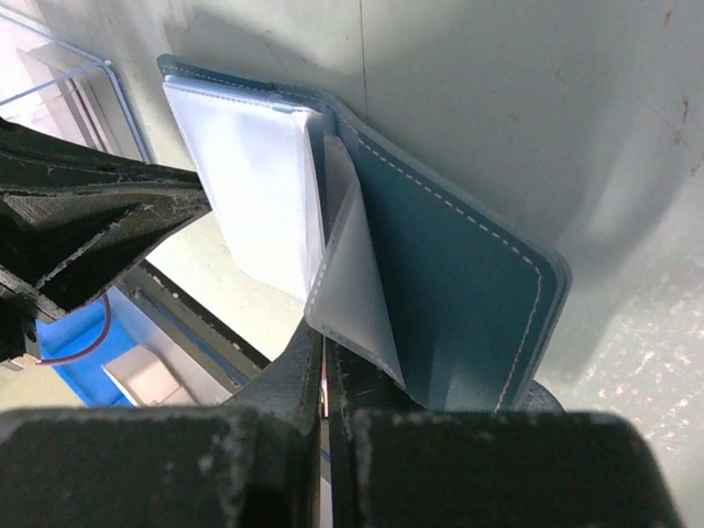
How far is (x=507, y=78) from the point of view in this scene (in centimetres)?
9.4

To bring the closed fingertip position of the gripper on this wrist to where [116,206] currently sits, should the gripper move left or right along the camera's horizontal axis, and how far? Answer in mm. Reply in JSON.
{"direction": "left", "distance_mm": 83}

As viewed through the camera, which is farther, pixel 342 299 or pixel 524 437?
pixel 342 299

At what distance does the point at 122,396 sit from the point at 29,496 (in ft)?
2.709

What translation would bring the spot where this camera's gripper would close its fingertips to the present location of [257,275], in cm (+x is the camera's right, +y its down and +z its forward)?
(-3.3, -1.3, 5.5)

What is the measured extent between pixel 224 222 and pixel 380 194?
9.0cm

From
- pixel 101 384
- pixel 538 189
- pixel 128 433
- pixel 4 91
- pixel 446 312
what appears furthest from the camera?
pixel 101 384

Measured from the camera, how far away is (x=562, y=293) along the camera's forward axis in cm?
11.1

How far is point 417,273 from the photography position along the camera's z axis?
129 mm

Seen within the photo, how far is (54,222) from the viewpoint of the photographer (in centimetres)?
16.8

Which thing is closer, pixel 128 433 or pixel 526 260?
pixel 128 433

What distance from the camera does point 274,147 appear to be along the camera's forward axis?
144 millimetres

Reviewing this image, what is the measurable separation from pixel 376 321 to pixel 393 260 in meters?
0.022

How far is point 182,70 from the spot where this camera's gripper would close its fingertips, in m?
0.099

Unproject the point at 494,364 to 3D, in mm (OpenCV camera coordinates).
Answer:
(36, 25, 121)

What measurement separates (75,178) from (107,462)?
6.24 inches

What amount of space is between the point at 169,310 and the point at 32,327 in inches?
10.14

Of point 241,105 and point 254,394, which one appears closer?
point 254,394

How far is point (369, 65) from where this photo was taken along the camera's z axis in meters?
0.115

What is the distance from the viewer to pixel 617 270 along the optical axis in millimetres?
104

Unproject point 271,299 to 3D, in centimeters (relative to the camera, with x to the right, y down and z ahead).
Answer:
(-4.3, 1.9, 24.9)

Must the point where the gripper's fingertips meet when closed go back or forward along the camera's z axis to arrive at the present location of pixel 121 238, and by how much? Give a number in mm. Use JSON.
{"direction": "forward", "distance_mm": 44}

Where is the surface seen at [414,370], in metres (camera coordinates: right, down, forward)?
(0.018, 0.032, 0.144)

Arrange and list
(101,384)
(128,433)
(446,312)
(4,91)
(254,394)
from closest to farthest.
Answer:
(128,433), (254,394), (446,312), (4,91), (101,384)

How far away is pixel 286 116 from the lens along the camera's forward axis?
0.132m

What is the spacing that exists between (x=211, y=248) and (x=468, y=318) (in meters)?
0.180

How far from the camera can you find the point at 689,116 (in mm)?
79
